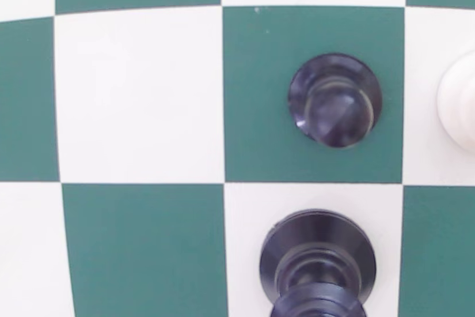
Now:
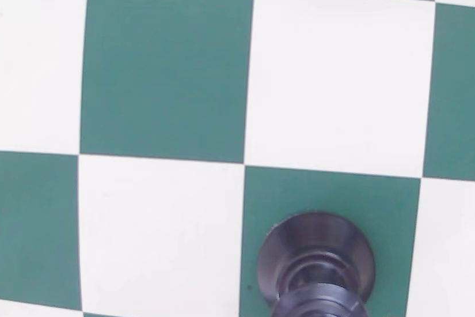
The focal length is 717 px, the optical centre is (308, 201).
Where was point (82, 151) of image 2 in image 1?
out of view
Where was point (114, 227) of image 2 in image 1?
out of view
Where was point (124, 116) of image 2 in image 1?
[113, 302]
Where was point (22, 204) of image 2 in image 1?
out of view
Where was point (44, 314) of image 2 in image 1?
out of view
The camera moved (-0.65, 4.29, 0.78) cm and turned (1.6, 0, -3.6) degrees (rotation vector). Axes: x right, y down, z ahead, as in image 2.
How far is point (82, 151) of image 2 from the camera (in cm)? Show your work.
Match in image 1: out of view, so can't triangulate
Depth ≈ 15.0 cm
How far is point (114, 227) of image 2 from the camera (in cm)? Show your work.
Match in image 1: out of view, so can't triangulate
Depth ≈ 15.3 cm
